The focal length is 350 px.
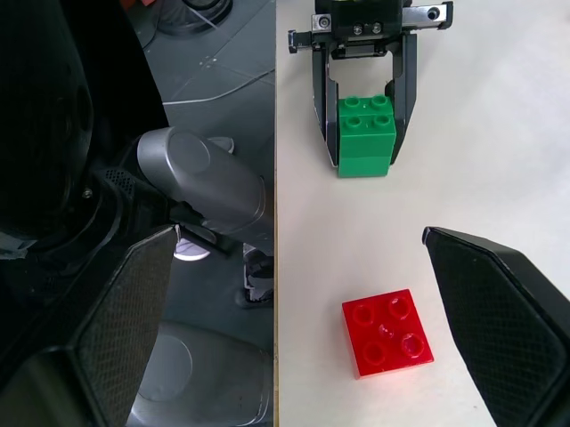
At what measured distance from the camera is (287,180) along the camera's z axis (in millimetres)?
233

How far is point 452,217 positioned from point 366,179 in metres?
0.06

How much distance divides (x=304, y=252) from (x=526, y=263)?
143 mm

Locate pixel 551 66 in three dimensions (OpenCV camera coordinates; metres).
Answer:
(0.198, -0.107, 0.255)

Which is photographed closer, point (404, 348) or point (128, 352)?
point (128, 352)

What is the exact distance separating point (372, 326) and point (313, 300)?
49 millimetres

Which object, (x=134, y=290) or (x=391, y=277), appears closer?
(x=134, y=290)

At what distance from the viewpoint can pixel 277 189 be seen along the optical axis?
230 millimetres

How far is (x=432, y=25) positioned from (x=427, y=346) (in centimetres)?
16.5

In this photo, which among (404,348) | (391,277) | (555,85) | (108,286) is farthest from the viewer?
(555,85)

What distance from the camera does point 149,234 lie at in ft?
0.28

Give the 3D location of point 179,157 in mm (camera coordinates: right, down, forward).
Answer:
(-111, -61, 390)

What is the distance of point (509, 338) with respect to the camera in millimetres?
65

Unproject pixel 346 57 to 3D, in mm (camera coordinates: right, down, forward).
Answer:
(42, -98, 221)

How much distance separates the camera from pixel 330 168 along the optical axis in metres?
0.23

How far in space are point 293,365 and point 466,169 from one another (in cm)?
15.8

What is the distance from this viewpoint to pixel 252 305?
910 mm

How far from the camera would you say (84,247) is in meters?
0.28

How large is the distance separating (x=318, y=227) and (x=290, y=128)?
0.273ft

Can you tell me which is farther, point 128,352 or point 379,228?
point 379,228

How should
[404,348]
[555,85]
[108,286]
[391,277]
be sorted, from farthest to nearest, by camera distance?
[555,85], [391,277], [404,348], [108,286]

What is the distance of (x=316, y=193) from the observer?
0.23 meters

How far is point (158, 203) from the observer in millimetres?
361
